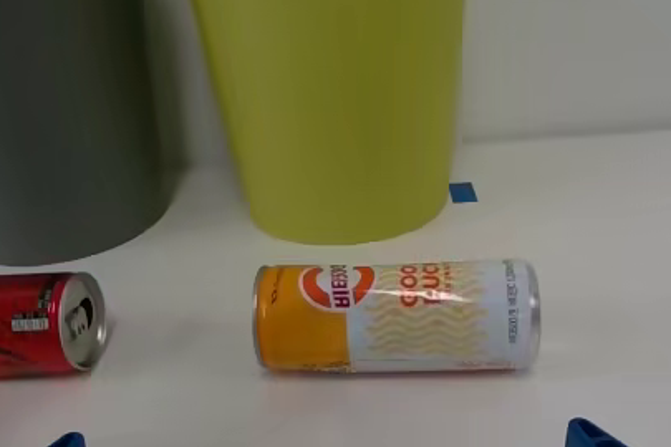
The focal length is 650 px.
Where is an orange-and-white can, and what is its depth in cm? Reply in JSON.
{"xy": [396, 313], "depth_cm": 29.9}
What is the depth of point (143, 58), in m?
0.466
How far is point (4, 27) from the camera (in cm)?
37.4
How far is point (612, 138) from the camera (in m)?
0.571
